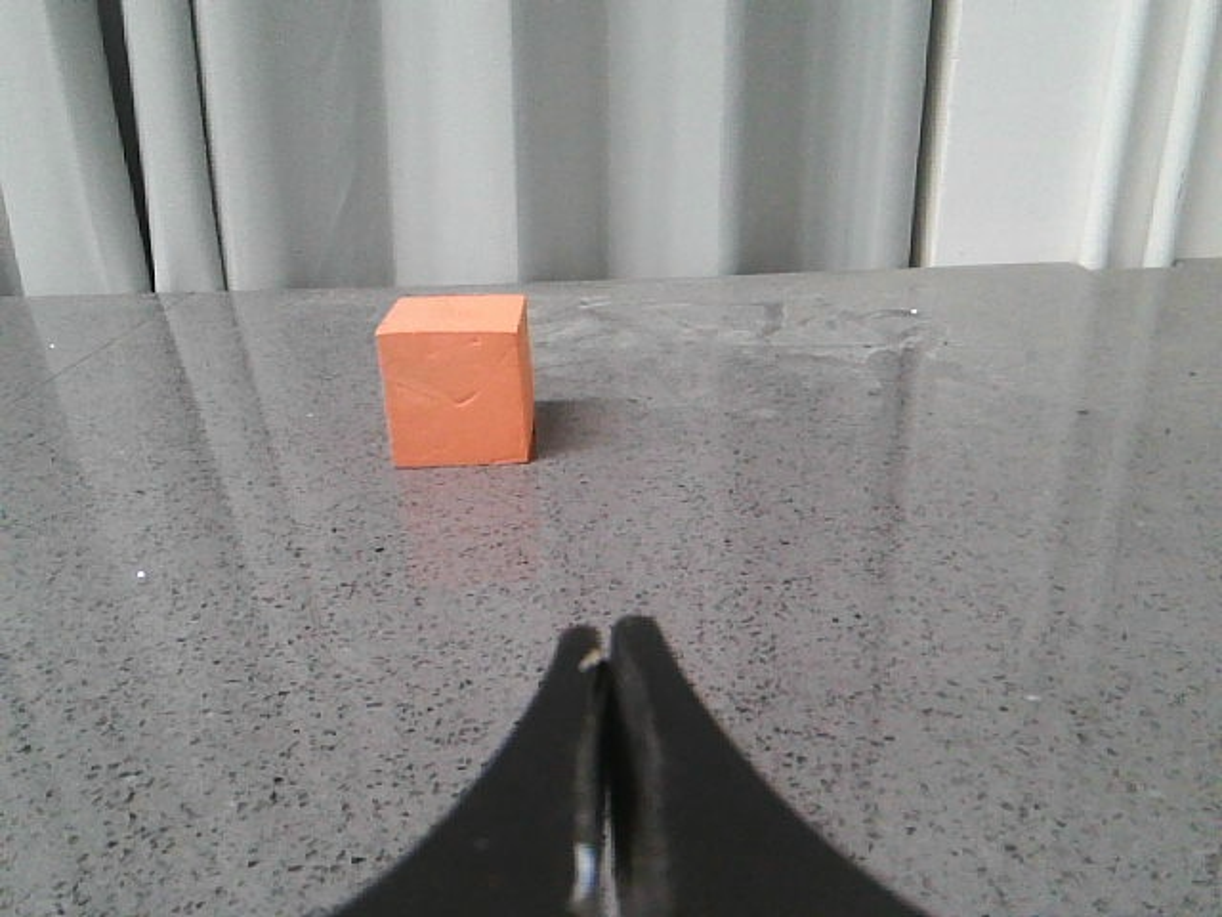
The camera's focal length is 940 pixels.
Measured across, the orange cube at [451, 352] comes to 0.063 metres.
